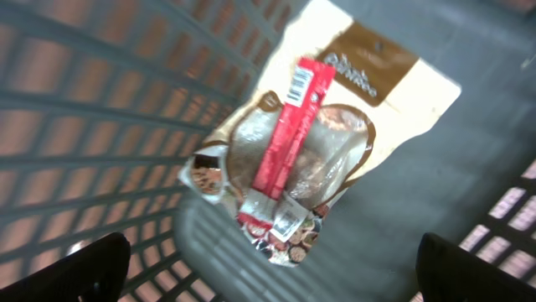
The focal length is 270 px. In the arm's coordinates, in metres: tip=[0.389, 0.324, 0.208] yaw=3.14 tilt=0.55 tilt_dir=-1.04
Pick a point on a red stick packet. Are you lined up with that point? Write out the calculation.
Red stick packet: pixel (289, 126)
Going straight down, the gripper lands at: (319, 192)
Offset right in the picture: about -0.026 m
Offset up in the picture: about 0.058 m
Picture right, in the arm's axes = (cos(yaw), sin(yaw)) = (cos(3.14), sin(3.14)) = (-1.000, 0.002)
Picture up, in the arm's axes = (-sin(yaw), cos(yaw)) = (-0.002, -1.000)
Move = offset right * picture right + offset up * picture up = -0.026 * (-1.000, 0.002) + 0.058 * (-0.002, -1.000) = (0.026, -0.058) m
Goal = tip + move = (0.389, 0.324) + (0.026, -0.058) = (0.415, 0.266) m
Length of the move = sqrt(0.026^2 + (-0.058)^2) = 0.064 m
Lined up (within 0.02 m)? 0.064 >= 0.02, so no
